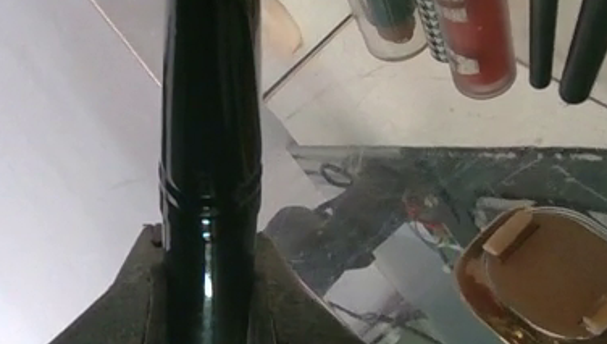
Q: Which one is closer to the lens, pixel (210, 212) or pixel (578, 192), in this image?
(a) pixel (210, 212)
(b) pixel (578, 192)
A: (a)
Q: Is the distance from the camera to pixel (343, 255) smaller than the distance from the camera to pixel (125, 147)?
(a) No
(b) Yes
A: (b)
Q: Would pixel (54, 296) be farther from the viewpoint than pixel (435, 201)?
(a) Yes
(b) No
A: (a)
